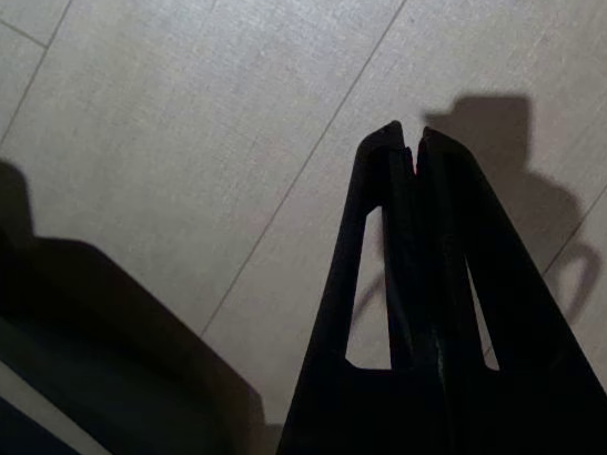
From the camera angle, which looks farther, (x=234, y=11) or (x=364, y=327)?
(x=364, y=327)

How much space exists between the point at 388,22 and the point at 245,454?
36.8 centimetres

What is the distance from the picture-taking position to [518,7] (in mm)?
479

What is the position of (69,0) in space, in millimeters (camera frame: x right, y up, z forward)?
(-162, 158, 503)

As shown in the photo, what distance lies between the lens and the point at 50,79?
0.523 meters

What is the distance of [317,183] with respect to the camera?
0.534 metres

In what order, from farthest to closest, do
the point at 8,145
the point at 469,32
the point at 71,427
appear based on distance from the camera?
the point at 8,145
the point at 469,32
the point at 71,427

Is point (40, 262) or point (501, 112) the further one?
point (40, 262)

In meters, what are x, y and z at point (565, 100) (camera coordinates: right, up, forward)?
(0.188, 0.091, 0.498)

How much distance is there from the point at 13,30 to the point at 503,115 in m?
0.353

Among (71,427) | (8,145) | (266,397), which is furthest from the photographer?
(266,397)

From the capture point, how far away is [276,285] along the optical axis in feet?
1.849

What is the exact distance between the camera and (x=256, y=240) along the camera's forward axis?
0.552 meters

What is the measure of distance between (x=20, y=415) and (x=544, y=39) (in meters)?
0.394

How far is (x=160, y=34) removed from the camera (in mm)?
506

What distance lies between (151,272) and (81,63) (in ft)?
0.538

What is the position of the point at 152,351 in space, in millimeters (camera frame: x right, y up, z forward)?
(-118, -97, 590)

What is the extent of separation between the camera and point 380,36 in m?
0.494

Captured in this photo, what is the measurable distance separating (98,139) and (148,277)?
0.113 metres

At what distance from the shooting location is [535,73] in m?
0.493

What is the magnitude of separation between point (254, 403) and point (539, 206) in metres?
0.276

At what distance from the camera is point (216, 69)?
51.1 centimetres

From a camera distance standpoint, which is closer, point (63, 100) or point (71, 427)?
point (71, 427)
